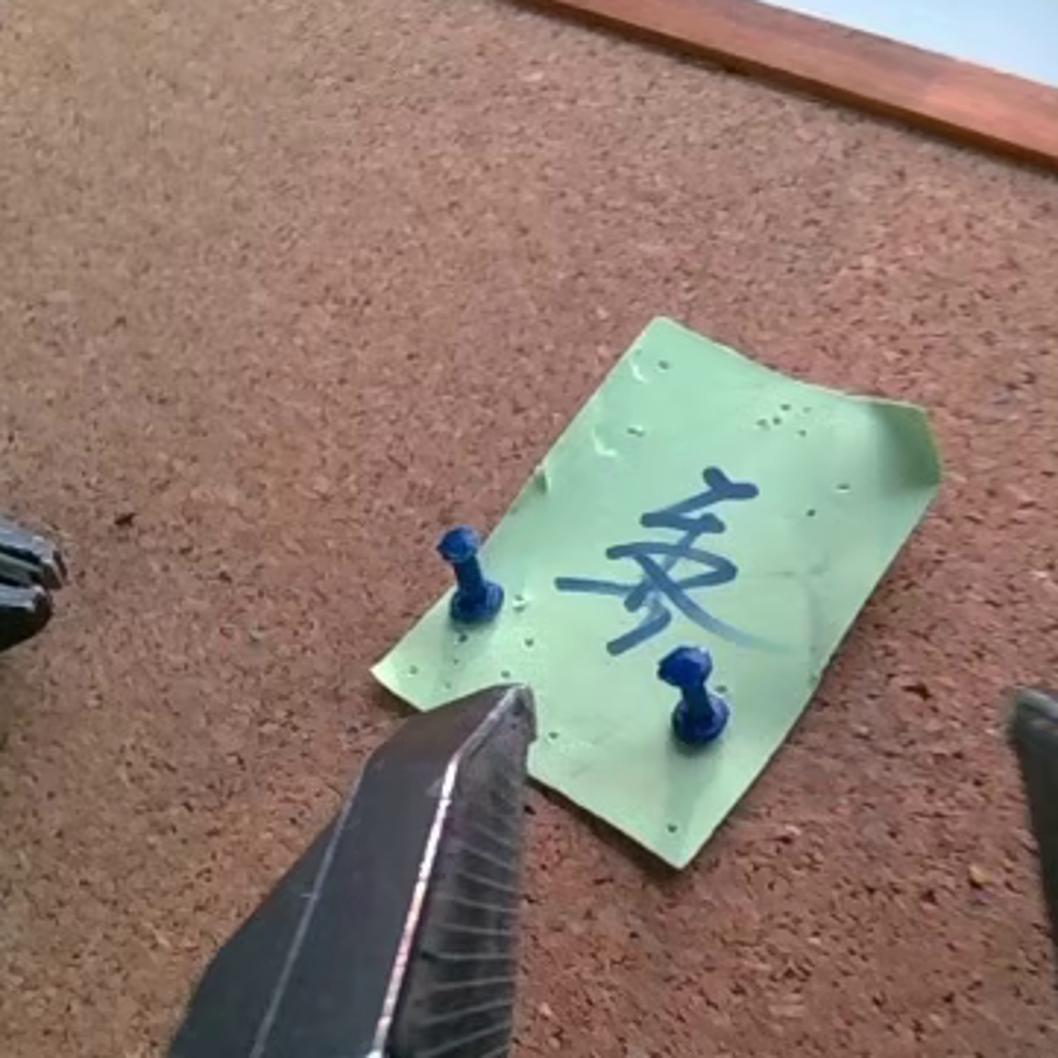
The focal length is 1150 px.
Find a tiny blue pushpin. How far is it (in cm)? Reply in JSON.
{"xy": [684, 666], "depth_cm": 14.1}
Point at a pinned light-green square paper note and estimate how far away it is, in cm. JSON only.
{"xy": [690, 429], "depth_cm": 16.9}
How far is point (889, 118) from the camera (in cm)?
20.5
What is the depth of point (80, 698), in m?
0.160
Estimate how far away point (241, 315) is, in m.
0.198
